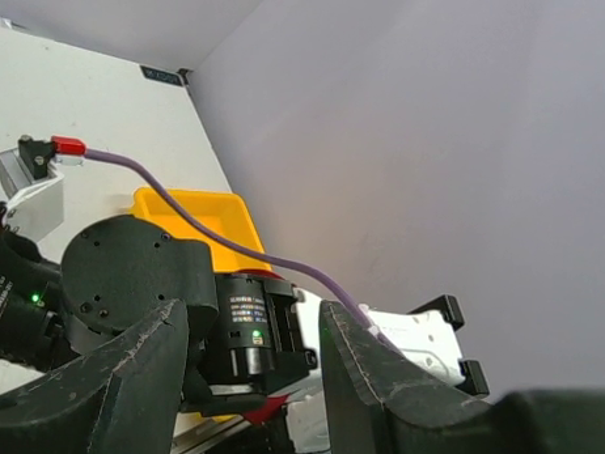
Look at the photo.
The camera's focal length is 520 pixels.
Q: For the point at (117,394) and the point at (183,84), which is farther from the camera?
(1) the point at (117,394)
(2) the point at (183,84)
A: 2
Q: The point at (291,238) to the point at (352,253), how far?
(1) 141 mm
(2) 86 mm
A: 1
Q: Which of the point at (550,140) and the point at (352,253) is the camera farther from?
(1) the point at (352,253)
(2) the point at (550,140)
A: 1
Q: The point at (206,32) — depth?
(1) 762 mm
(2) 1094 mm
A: 2
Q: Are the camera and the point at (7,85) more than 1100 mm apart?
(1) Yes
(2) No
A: 2
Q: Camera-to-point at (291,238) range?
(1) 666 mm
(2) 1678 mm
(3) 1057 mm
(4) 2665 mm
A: 3
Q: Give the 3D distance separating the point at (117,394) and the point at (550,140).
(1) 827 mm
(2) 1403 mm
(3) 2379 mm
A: 1
